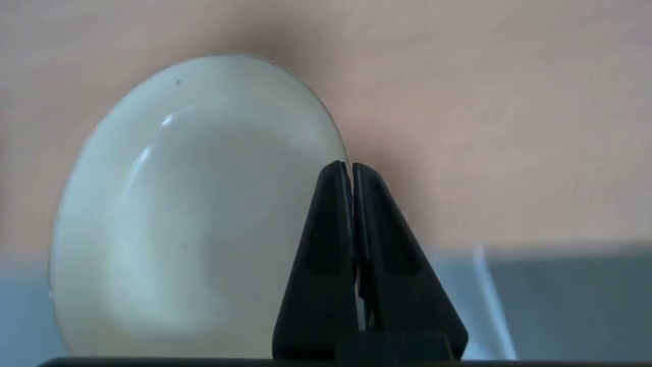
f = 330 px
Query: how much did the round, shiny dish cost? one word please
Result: unknown
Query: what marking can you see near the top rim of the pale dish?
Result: there's a small dark speck near the rim.
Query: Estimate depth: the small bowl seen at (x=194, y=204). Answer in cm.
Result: 16.7
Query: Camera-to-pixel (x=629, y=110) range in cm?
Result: 16.3
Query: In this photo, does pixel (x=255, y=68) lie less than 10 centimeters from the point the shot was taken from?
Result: No
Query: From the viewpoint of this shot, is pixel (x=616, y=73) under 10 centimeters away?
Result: No
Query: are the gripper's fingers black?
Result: yes, the gripper's fingers are black.
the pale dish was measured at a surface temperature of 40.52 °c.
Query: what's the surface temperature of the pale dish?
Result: the pale dish's surface temperature is 40.52 °c.
